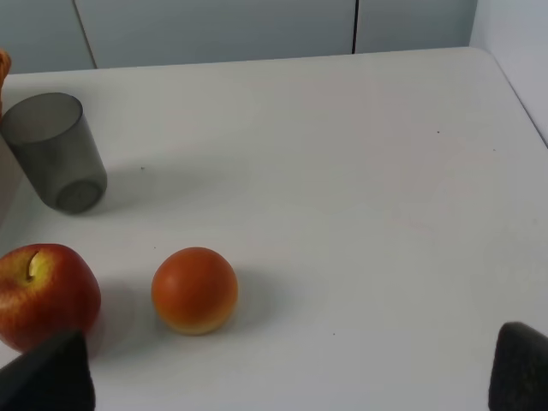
straight-line distance the grey translucent cup seen at (56, 154) to the red apple seen at (43, 295) ... 5.6 inches.
the grey translucent cup camera range ... 17.9 inches.
the round orange fruit width, estimated ... 2.6 inches.
the round orange fruit range from camera ... 15.3 inches.
